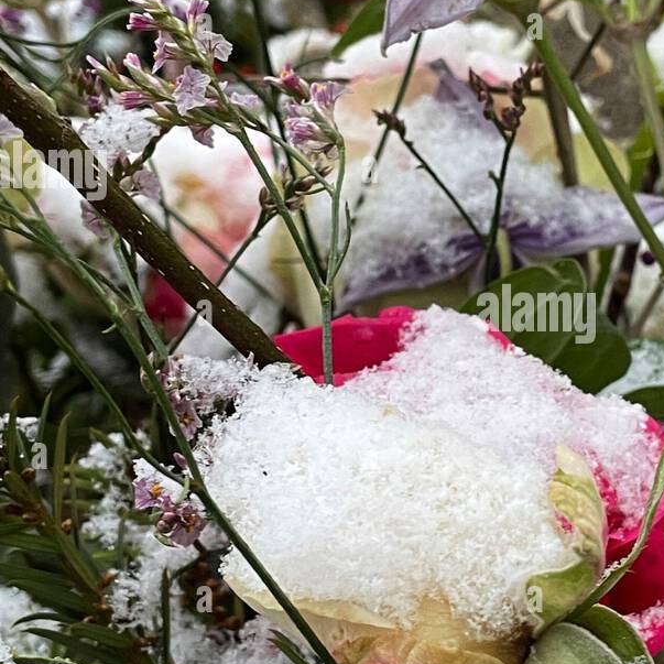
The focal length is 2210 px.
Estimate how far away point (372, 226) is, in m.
0.40
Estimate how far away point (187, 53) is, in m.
0.28
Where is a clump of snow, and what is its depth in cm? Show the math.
Position in the image: (417, 479)
Edges: (220, 507), (655, 439)
Size in the image = √((655 - 220)² + (507 - 439)²) = 440 px
Real size ≈ 5.6 cm
Distance from the camera = focal length × real size / size in the image = 2210 × 5.6 / 440 = 28.1 cm
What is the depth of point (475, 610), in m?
0.28
